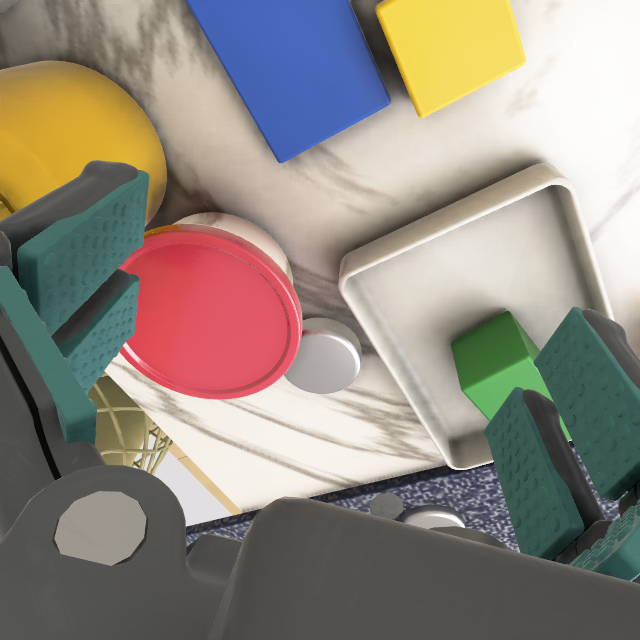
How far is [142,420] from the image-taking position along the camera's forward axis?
1.21m

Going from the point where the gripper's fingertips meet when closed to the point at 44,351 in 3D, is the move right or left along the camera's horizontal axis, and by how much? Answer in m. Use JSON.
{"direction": "left", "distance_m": 0.042}

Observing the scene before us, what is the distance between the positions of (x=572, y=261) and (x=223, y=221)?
18.8 centimetres

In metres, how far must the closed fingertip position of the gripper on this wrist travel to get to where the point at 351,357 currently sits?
0.16

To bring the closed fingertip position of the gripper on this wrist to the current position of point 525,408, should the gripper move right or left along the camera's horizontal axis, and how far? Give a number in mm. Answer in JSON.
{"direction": "right", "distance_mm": 52}

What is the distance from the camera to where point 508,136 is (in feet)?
0.76

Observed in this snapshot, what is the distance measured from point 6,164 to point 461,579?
0.18 meters

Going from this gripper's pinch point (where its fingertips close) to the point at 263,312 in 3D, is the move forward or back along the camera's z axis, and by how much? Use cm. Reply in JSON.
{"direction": "forward", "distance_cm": 10.7}

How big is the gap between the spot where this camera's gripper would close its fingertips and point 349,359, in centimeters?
16.0

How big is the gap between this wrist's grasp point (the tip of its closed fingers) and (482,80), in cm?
12.2

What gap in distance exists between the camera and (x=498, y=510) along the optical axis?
37.5cm

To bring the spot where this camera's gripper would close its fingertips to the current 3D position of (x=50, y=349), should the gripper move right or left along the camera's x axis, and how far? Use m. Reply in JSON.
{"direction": "left", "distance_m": 0.041}

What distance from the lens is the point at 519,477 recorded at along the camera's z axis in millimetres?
130

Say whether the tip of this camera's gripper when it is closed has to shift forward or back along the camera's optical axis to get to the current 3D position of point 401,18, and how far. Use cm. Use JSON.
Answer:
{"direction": "forward", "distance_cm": 4.3}

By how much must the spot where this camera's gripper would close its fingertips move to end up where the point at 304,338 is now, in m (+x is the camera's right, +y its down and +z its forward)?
(-0.015, 0.011, 0.151)

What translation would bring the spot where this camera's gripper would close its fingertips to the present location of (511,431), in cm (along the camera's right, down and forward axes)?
(5.0, 3.2, 0.3)

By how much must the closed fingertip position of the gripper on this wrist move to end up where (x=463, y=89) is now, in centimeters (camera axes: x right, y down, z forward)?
(5.1, -9.1, 5.5)

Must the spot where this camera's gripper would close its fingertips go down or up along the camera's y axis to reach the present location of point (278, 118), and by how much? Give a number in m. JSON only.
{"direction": "up", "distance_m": 0.093}

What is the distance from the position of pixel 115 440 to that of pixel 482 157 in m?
1.11

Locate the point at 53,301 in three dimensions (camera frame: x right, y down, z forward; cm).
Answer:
(-4.8, -0.3, 8.8)
